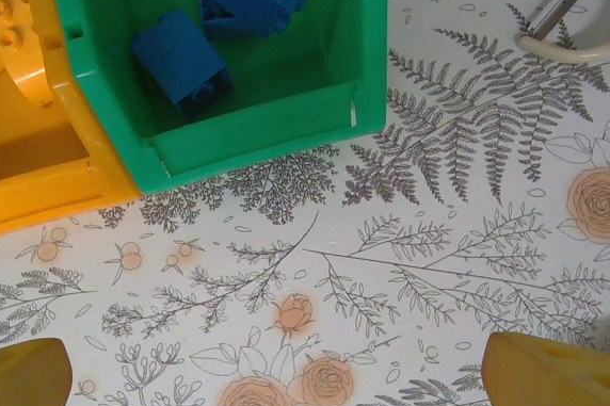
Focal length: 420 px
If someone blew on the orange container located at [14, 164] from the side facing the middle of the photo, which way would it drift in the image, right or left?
Left.
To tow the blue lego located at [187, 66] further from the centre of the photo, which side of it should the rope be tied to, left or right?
Left.
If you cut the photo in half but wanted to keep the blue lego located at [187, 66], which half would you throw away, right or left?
Right.
